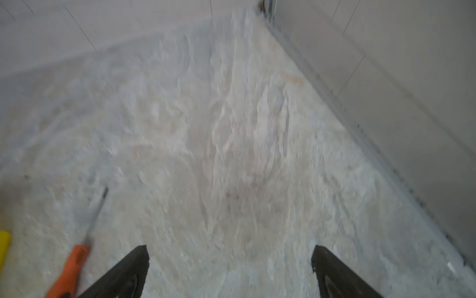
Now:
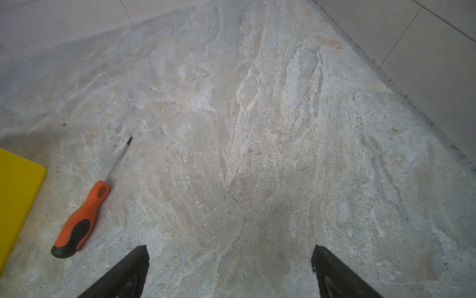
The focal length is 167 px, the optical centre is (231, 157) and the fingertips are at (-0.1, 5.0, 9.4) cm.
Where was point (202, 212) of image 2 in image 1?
[188, 265]
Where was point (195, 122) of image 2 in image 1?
[173, 167]
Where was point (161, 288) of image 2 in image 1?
out of view
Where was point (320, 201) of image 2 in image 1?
[292, 241]
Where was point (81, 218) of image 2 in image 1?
[60, 291]
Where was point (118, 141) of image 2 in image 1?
[92, 193]
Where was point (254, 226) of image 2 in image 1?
[237, 273]
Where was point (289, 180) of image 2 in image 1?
[265, 223]
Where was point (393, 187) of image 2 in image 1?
[350, 221]
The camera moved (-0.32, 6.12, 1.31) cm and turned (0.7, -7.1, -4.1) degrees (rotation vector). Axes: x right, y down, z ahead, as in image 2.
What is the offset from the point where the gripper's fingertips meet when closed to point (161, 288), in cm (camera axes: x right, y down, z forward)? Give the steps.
Match in image 1: out of view, so can't triangulate
Depth ≈ 16.5 cm
Right of the camera ≈ -6.9 cm
Down from the camera ≈ 12.1 cm
From the fingertips = (right, down, depth) - fingertips = (-6.9, 12.1, 16.5) - (-0.1, 5.0, 9.4) = (-6.8, 7.1, 7.1) cm
Between the fingers? no
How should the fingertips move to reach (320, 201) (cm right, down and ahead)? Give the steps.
Match in image 1: (292, 241)
Lens distortion: small
Corrected for the turn = (292, 241) rotated by (-0.7, 7.1, 4.1) degrees = (310, 253)
Parallax in y = 253 - 201 = 52 px
Pixels from centre = 253 - 157 = 96 px
Depth = (focal length * move down - pixels from centre * move ahead) / parallax = (167 * 6.12 - 96 * 1.31) / 52 = (1022.04 - 125.76) / 52 = 896.28 / 52 = 17.2 cm
Right of the camera ≈ 9.2 cm
Down from the camera ≈ 4.2 cm
From the fingertips = (right, down, depth) - fingertips = (9.2, 4.2, 17.2) - (-0.1, 5.0, 9.4) = (9.3, -0.8, 7.8) cm
Between the fingers? no
